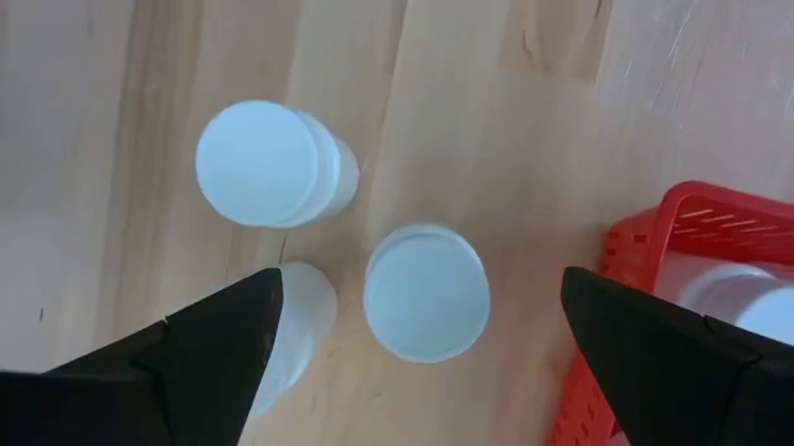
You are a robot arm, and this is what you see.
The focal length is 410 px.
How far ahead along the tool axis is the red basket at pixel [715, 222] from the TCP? 3.5cm.
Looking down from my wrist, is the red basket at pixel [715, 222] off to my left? No.
